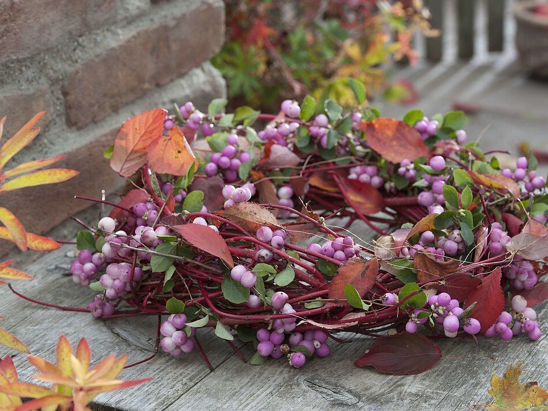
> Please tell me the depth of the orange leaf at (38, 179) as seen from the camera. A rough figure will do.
69 cm
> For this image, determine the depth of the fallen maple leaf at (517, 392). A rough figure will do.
70 cm
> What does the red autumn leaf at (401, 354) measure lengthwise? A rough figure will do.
6 cm
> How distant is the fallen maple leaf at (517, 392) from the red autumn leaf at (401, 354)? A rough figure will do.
8 cm
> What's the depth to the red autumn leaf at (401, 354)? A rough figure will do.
74 cm
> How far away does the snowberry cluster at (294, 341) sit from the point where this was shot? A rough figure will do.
74 cm
